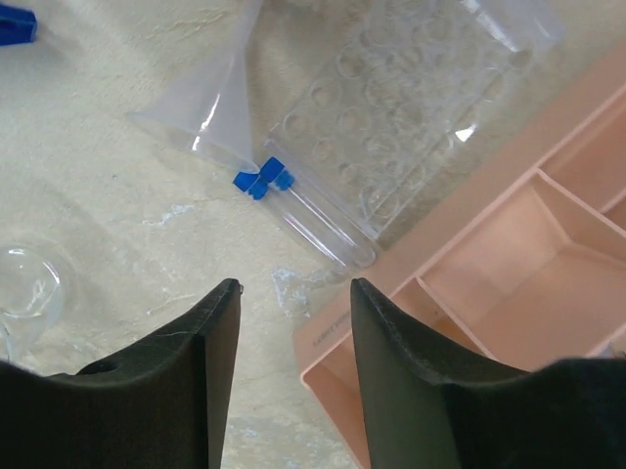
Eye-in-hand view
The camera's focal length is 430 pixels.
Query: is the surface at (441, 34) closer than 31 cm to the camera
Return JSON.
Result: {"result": true}
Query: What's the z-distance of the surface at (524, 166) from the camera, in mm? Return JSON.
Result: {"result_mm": 215}
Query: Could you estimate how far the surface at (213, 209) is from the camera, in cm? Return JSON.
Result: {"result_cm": 23.6}
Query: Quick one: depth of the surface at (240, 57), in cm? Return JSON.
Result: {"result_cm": 21.4}
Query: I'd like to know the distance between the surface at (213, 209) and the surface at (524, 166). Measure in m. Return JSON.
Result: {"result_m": 0.164}
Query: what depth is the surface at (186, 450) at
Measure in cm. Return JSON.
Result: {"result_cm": 7.8}
